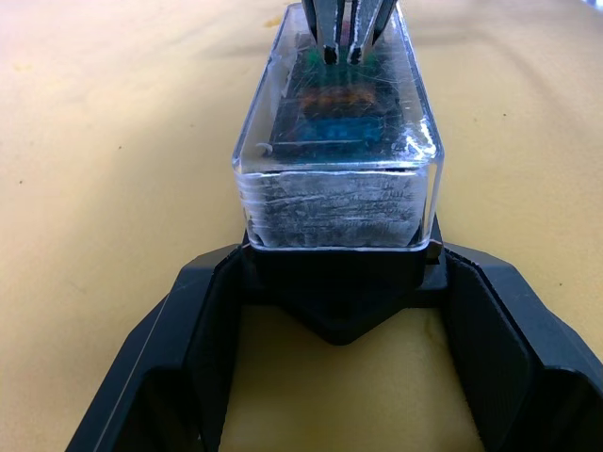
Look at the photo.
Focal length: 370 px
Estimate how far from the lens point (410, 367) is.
Roughly 81 mm.
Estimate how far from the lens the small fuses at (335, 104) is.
Roughly 81 mm.
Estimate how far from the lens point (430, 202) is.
Roughly 67 mm.
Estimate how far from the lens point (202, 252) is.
Roughly 107 mm.
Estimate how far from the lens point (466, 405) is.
Roughly 75 mm.
